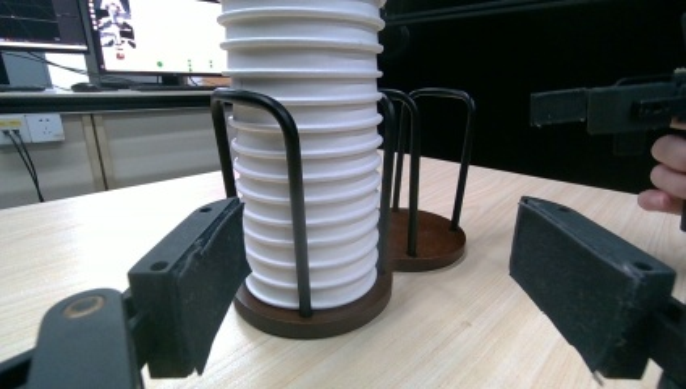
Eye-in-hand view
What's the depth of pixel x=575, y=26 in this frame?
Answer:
Roughly 0.897 m
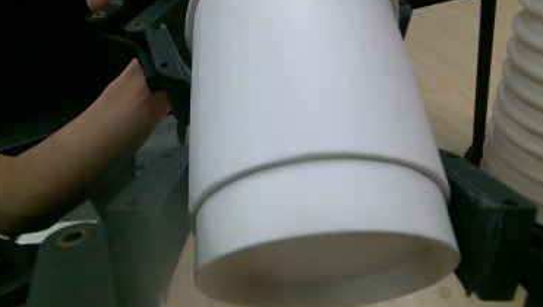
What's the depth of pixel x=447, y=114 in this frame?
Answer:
Roughly 0.263 m
